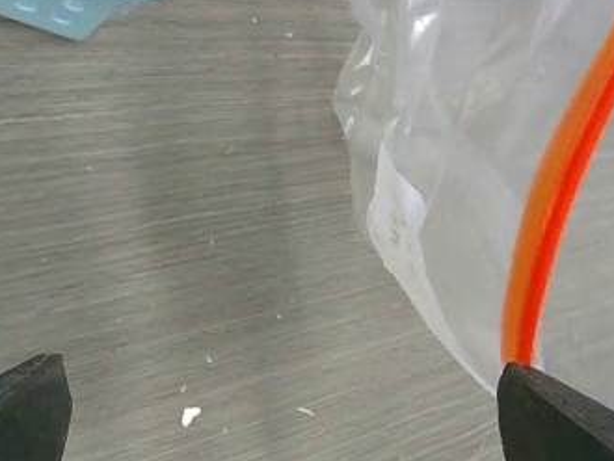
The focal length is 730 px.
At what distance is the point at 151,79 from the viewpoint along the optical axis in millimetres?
346

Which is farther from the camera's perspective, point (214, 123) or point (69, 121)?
point (214, 123)

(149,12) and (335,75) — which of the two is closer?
(149,12)

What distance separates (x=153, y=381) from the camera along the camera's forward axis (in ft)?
1.060

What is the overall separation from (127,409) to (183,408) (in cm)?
2.7

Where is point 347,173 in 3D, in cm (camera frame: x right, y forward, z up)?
(2.2, 40.5, 3.0)

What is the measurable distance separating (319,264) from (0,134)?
16.7cm

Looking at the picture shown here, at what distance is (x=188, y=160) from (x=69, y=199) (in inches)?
2.42

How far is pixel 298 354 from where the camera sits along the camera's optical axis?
36.9 centimetres

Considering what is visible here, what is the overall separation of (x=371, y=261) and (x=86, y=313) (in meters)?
0.163

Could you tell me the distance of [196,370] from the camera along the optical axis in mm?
336

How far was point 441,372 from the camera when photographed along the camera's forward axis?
0.424 meters

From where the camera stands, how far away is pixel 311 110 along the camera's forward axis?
397 millimetres

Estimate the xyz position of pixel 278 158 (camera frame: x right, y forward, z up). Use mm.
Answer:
(-15, 380, 36)

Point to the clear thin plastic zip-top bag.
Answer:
(479,65)

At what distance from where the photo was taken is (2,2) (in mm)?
293

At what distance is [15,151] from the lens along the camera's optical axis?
1.000 feet
